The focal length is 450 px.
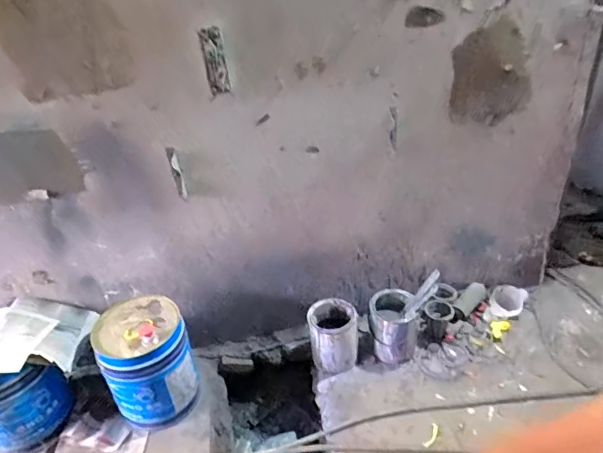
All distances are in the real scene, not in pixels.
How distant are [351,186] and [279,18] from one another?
0.64 meters

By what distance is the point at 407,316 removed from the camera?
160.2cm

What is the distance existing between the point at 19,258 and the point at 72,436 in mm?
597

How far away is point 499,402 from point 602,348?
1.514 ft

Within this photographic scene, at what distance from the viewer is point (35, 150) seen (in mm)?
1255

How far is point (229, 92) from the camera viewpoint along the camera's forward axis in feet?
3.90

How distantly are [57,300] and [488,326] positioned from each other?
5.201 feet

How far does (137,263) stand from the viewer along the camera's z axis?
5.018ft

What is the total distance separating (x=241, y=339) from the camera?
5.731ft

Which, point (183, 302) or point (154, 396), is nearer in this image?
point (154, 396)

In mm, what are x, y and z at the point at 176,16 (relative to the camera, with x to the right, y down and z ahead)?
(-302, -504, 1078)

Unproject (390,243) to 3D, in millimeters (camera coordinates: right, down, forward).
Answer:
(334, 65, 1674)

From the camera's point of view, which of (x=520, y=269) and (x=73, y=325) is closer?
(x=73, y=325)

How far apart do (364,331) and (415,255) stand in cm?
34.8

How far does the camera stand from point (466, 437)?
1338 mm

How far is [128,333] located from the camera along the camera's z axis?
134.0 cm

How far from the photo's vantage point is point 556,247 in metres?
2.00

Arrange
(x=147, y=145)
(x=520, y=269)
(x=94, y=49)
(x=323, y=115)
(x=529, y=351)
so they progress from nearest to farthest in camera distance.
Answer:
1. (x=94, y=49)
2. (x=147, y=145)
3. (x=323, y=115)
4. (x=529, y=351)
5. (x=520, y=269)

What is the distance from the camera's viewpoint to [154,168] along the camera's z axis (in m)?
1.33

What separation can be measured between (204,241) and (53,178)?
489 millimetres

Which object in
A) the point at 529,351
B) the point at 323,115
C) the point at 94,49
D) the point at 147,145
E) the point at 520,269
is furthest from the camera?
the point at 520,269

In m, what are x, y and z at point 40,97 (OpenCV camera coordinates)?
(-0.686, -0.339, 1.173)

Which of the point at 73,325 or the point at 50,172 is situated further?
the point at 73,325
